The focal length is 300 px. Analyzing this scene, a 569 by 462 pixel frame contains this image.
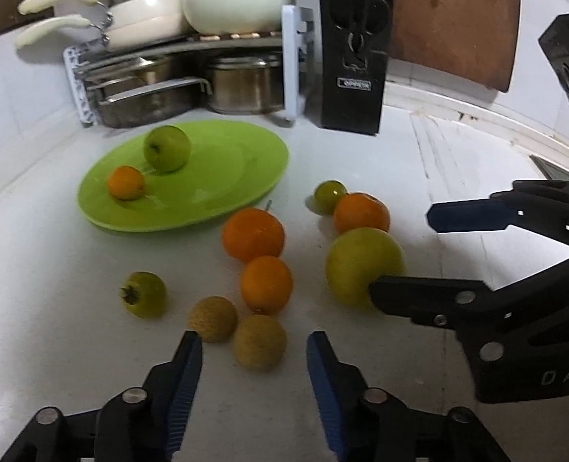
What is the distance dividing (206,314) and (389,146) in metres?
0.322

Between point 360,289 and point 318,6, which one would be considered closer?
point 360,289

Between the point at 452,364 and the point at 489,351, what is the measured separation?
0.353ft

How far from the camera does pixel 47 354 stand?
146 mm

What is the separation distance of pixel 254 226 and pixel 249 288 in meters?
0.043

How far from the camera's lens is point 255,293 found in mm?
166

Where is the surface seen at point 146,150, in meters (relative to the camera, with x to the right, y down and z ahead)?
(-0.139, -0.085, 0.282)

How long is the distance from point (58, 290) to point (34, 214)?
155mm

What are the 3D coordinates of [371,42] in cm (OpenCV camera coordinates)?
(11.0, -23.3, 31.1)

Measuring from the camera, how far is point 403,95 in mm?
501

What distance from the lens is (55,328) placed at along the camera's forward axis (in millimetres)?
162

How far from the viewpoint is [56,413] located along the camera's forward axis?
0.052m

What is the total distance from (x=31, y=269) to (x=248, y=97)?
369 millimetres

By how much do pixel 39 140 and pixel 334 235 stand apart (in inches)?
19.74

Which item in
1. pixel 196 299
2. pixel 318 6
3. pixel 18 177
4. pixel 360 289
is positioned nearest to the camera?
pixel 360 289

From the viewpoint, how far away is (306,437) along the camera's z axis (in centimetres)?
12.5

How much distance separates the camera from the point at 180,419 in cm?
7.1

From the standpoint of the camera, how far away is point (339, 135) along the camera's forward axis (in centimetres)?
39.1

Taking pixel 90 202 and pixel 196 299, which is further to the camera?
pixel 90 202

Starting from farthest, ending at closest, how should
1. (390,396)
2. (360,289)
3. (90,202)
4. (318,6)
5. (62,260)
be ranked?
(318,6)
(90,202)
(62,260)
(360,289)
(390,396)

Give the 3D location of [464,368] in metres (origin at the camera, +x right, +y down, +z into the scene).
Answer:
(0.114, 0.080, 0.150)

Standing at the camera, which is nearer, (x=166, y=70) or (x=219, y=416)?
(x=219, y=416)

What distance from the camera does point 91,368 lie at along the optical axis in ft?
0.471
